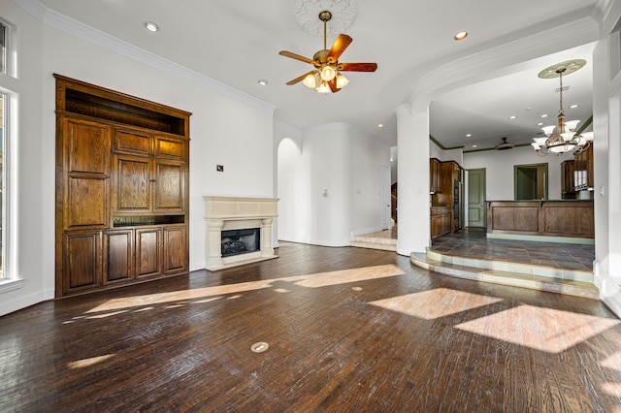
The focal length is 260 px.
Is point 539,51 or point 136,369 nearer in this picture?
point 136,369

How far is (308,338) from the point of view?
2250 mm

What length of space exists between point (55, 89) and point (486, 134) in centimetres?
983

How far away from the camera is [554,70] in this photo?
13.9 ft

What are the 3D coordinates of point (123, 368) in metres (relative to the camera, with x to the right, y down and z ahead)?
(-1.32, 1.15, 1.84)

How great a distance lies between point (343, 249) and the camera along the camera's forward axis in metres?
6.68

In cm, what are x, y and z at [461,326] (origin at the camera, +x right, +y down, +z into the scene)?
(143, 114, 248)

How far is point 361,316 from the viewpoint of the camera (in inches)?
106

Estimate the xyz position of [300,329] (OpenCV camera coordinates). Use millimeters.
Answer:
(-95, 1141, 2424)

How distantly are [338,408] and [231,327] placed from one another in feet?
4.40

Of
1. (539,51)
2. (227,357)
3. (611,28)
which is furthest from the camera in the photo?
(539,51)

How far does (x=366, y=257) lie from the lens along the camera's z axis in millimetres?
5664

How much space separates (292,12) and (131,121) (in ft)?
9.54

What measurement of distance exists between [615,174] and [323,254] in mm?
4621

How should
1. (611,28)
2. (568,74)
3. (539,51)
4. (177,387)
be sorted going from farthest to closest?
(568,74)
(539,51)
(611,28)
(177,387)

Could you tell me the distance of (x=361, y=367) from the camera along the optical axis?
1846 mm

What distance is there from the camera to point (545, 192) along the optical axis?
9.15 meters

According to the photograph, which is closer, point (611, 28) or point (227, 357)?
point (227, 357)

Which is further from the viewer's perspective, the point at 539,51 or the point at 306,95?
the point at 306,95

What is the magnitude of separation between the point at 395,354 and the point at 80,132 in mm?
4339

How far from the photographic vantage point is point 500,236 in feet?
21.2

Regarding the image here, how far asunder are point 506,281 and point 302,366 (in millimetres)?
3449

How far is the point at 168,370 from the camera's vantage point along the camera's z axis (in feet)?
5.95
